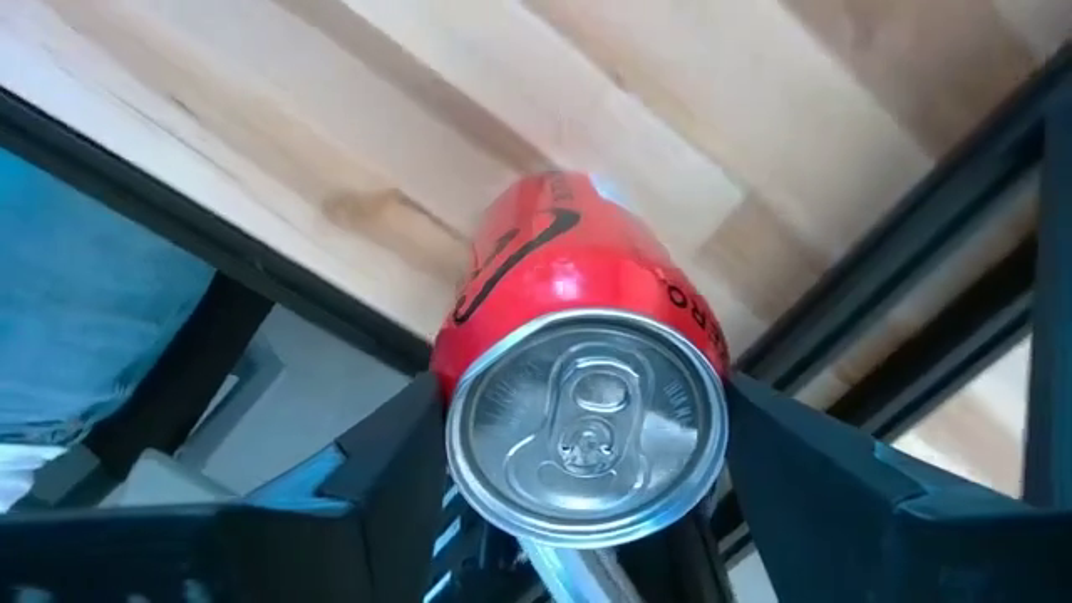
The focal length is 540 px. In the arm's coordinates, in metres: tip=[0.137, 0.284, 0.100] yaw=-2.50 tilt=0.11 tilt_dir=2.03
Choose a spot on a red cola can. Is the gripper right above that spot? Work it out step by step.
Red cola can: pixel (582, 362)
Where the gripper would land: (599, 395)
Offset right in the image ≈ -0.005 m
Offset up in the image ≈ 0.014 m
Image right, in the arm's axes = (cos(yaw), sin(yaw)) = (cos(-2.50), sin(-2.50)) = (-0.801, -0.598)
Image up, in the arm's axes = (-sin(yaw), cos(yaw)) = (0.598, -0.801)
Move = offset right * image right + offset up * image up = -0.005 * (-0.801, -0.598) + 0.014 * (0.598, -0.801) = (0.012, -0.008) m
New position = tip + move = (0.137, 0.284) + (0.012, -0.008) = (0.149, 0.276) m
Length of the move = sqrt(0.012^2 + (-0.008)^2) = 0.014 m
Lined up (within 0.02 m)? 0.014 < 0.02, so yes
